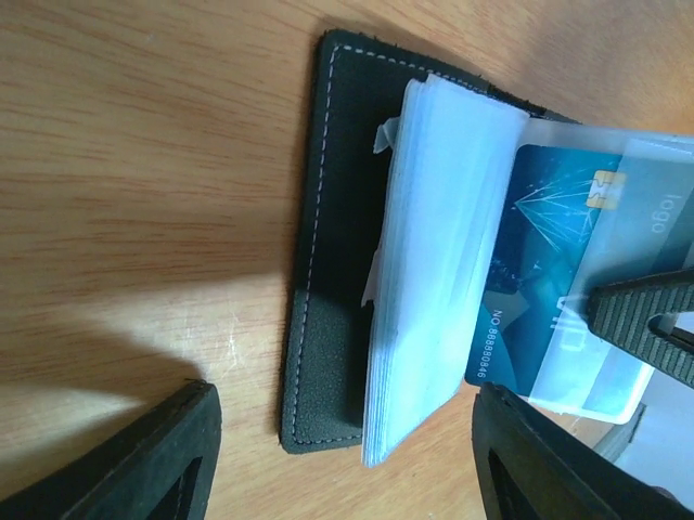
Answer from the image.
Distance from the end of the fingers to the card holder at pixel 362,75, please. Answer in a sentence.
Measured at the fingertips, my distance to the card holder at pixel 362,75 is 7.5 cm.
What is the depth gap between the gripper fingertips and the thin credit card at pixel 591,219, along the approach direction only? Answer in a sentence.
The along-axis distance from the fingertips to the thin credit card at pixel 591,219 works out to 4.9 cm.
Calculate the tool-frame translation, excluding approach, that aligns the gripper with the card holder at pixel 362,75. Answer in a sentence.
The alignment correction needed for the card holder at pixel 362,75 in the gripper frame is 0.3 cm right and 6.7 cm up.
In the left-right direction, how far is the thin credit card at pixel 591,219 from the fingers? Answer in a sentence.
The sideways correction needed to align the end effector with the thin credit card at pixel 591,219 is 7.3 cm right.
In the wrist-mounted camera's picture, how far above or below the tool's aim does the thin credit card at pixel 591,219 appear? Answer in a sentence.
In the gripper frame, the thin credit card at pixel 591,219's up/down displacement from the approach line is 2.7 cm up.
